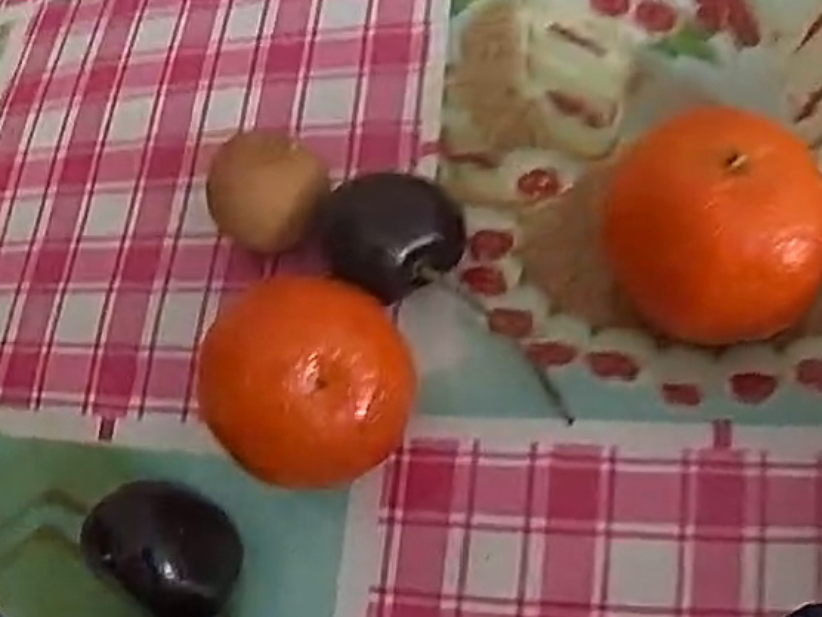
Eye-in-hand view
**If the photo were rotated 90 degrees clockwise, which would be further left: the dark cherry at (155, 540) or the small brown fruit at (262, 187)?**
the dark cherry

**If the robot grabbed at the view's centre and missed the dark cherry at (155, 540), which way should the next attempt move, right or left?**
left

